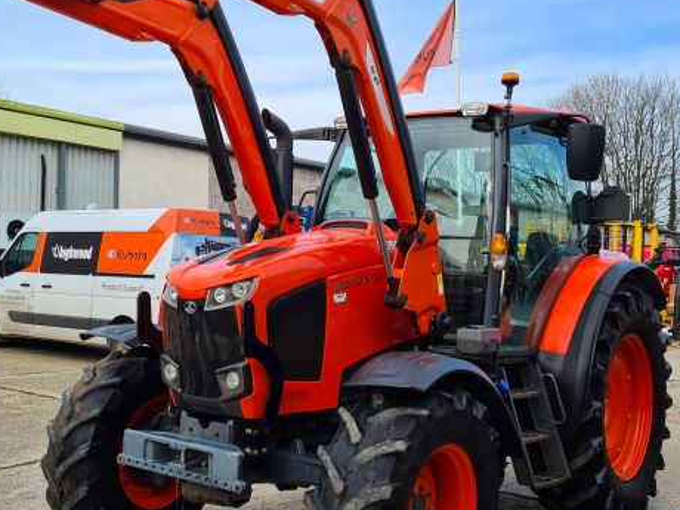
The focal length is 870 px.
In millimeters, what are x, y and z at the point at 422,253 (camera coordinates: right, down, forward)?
(370, -8, 3936)

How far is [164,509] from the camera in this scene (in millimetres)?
4420

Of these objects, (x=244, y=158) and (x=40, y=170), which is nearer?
(x=244, y=158)

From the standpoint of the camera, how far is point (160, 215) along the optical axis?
462 inches

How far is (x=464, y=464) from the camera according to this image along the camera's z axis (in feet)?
11.9

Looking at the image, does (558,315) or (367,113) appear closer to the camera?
(367,113)

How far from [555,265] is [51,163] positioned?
13894 millimetres

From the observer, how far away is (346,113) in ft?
11.9

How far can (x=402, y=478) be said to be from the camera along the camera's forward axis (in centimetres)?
319

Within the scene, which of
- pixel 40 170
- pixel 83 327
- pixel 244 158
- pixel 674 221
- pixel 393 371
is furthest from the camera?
pixel 674 221

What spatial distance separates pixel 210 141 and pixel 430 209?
3.71 feet

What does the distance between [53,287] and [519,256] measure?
31.6 ft

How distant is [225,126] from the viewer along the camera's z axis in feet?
13.7

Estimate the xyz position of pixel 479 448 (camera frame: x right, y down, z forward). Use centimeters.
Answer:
(58, 80, 363)

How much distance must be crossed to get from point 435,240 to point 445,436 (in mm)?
976

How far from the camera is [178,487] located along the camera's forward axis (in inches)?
173

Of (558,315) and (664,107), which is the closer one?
(558,315)

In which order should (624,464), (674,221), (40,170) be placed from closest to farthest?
(624,464) < (40,170) < (674,221)

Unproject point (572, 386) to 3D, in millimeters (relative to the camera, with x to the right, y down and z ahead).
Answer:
(1193, 674, 4501)

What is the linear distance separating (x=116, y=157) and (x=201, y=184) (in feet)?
8.77

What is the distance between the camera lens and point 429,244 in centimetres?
398

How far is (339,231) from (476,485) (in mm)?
1341

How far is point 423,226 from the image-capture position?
392cm
